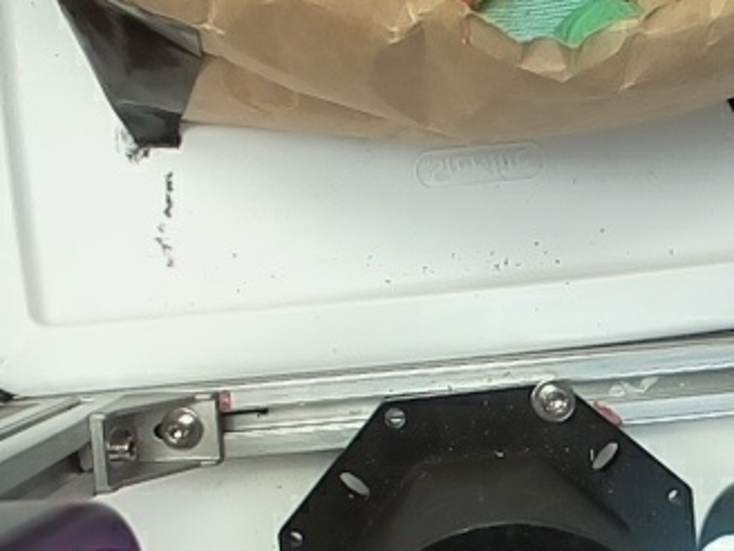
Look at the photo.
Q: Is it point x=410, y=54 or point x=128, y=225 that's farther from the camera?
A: Point x=128, y=225
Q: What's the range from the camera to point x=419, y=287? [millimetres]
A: Roughly 309 millimeters
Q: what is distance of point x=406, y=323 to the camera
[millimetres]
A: Roughly 310 millimeters
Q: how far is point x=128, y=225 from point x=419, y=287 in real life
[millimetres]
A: Roughly 128 millimeters
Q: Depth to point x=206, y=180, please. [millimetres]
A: Roughly 318 millimeters
